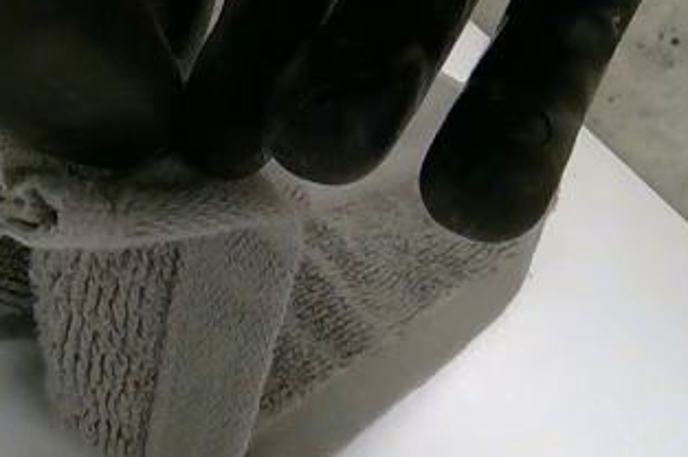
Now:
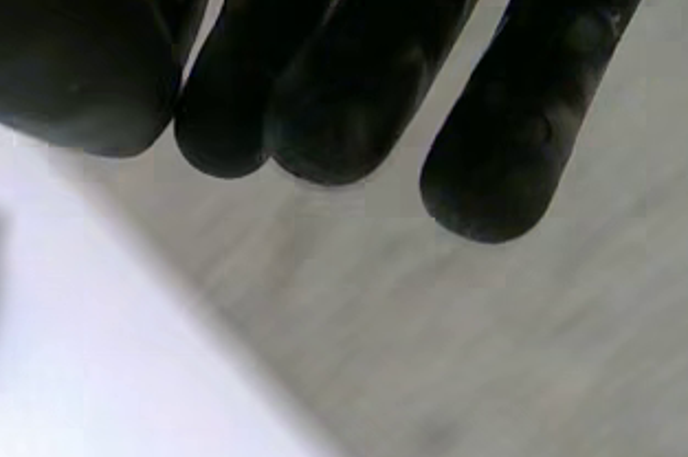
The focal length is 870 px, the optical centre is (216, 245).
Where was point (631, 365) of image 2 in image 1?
out of view
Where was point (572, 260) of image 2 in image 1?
out of view
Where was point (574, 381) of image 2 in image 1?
out of view
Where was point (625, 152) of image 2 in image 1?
out of view
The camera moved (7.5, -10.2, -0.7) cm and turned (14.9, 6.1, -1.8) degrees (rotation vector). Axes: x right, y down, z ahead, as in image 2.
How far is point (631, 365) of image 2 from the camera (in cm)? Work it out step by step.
Same point in image 1: out of view, so can't triangulate
Depth by eye ≈ 55.0 cm
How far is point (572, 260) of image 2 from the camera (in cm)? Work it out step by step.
Same point in image 1: out of view, so can't triangulate
Depth by eye ≈ 57.1 cm
